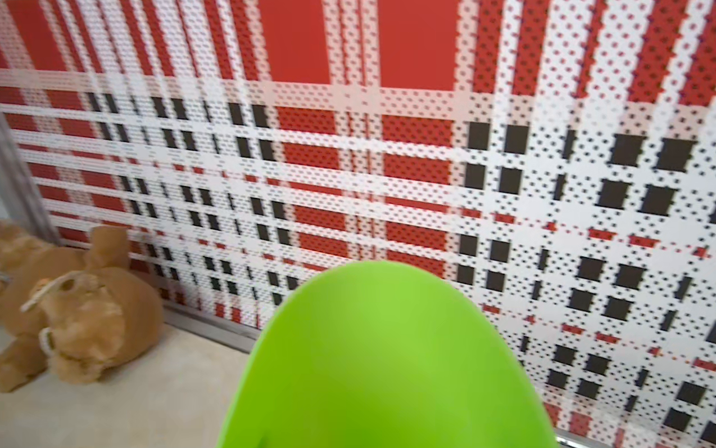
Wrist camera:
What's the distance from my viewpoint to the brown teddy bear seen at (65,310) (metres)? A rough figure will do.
0.45 metres.

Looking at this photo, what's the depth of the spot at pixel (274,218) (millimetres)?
470 millimetres.

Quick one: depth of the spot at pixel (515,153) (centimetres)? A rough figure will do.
31 centimetres.

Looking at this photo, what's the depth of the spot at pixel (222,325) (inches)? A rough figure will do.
23 inches.

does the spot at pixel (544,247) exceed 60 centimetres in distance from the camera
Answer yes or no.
No.

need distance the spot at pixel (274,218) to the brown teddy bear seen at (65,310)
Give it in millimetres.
255 millimetres.

